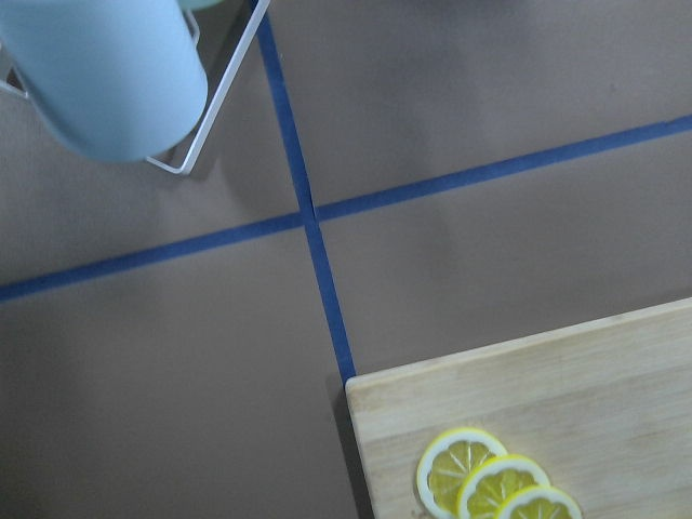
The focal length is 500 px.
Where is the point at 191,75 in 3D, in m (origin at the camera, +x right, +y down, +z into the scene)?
(-0.066, -0.081, 0.216)

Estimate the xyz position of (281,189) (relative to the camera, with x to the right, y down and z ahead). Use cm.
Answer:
(-4.1, -4.6, 31.8)

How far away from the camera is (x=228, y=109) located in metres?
0.317

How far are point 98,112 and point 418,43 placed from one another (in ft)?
0.663

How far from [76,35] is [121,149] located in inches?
2.06

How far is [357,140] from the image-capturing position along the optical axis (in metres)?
0.318

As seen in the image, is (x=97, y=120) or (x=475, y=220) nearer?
(x=97, y=120)

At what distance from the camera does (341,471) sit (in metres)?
0.321

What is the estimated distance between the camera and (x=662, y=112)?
0.319m

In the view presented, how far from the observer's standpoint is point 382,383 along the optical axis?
307 mm

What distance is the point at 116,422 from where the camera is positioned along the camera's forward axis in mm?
320

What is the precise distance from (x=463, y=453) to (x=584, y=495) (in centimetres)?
8.1

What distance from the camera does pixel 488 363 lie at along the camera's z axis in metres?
0.306

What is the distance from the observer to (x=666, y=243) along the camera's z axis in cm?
32.1

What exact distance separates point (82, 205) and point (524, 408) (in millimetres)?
302

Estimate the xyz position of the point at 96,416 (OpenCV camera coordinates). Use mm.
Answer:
(-159, 98, 320)

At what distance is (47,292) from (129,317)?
5.4cm

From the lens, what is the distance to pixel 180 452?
0.321 metres

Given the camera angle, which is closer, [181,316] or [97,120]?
[97,120]

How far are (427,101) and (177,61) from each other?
16.6 centimetres
